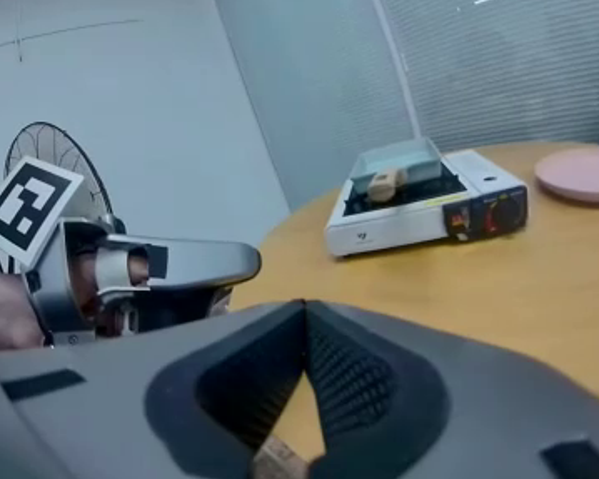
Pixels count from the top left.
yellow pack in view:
Nope.
